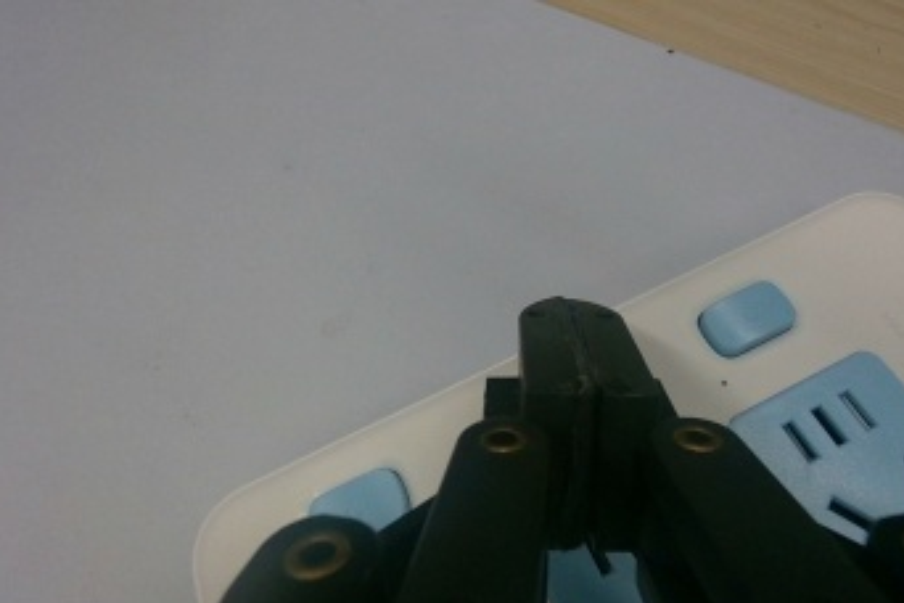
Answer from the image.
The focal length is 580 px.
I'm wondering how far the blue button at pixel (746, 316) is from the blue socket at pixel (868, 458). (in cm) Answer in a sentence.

The real-world distance between the blue socket at pixel (868, 458) and the blue button at pixel (746, 316) is approximately 3.3 centimeters.

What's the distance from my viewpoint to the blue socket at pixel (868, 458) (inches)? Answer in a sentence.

The camera sees the blue socket at pixel (868, 458) at a depth of 4.0 inches.

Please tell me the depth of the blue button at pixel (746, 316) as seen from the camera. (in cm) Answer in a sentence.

Seen from the camera, the blue button at pixel (746, 316) lies at a depth of 11.4 centimeters.

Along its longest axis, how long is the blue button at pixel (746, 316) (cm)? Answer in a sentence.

The span of the blue button at pixel (746, 316) along its longest direction is 1.8 centimeters.

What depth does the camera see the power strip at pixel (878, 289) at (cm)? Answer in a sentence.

Along the camera's viewing axis, the power strip at pixel (878, 289) is 11.6 centimeters out.

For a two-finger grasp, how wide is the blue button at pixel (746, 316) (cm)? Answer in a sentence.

The width across the blue button at pixel (746, 316) works out to 1.1 centimeters.

